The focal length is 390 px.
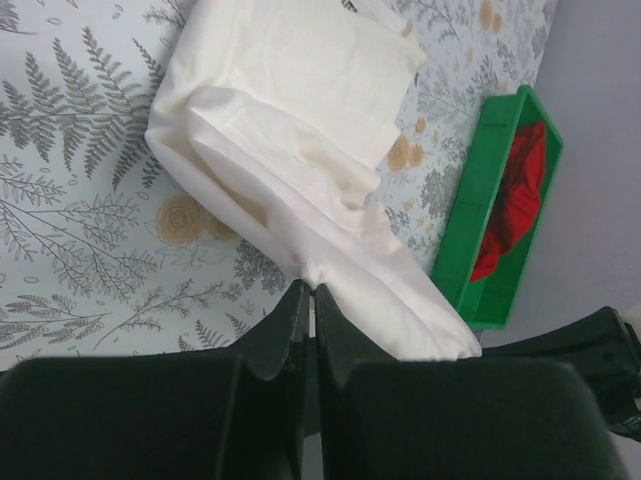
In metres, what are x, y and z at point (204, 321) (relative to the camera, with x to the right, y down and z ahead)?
(-0.096, 0.069, 0.349)

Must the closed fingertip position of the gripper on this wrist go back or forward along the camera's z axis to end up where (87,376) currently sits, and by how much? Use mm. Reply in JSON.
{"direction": "back", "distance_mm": 117}

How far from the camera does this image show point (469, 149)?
1.998 ft

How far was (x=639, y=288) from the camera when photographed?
641 mm

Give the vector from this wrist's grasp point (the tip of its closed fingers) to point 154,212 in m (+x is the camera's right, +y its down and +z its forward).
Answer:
(-0.118, -0.042, 0.146)

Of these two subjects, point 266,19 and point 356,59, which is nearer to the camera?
point 266,19

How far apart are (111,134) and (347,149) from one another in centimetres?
22.6

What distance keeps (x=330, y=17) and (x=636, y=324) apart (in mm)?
362

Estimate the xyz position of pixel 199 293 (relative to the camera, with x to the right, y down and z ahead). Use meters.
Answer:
(-0.097, 0.043, 0.339)

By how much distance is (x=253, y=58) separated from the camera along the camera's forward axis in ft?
1.031

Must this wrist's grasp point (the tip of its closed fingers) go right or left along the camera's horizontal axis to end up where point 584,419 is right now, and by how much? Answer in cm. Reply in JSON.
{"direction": "right", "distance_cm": 2.3}

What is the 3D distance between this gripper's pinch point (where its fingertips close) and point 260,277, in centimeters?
23.9

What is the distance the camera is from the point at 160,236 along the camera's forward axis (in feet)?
0.995

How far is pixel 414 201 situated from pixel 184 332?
34.6 cm

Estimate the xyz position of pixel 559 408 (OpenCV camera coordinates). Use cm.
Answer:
(2.0, 1.3, 3.1)

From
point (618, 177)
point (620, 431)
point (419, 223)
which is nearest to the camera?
point (620, 431)

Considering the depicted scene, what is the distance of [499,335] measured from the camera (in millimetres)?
792

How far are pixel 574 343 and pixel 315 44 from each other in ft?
1.079

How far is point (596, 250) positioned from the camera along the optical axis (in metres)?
0.684

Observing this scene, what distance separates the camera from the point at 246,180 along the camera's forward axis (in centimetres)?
20.9

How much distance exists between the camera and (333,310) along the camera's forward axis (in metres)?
0.111

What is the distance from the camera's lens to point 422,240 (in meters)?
0.576

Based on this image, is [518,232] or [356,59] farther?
[518,232]

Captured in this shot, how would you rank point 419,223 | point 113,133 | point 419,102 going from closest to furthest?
1. point 113,133
2. point 419,102
3. point 419,223

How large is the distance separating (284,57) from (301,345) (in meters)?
0.308

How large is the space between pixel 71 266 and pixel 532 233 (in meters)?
0.740

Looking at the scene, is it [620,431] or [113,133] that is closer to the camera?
[113,133]
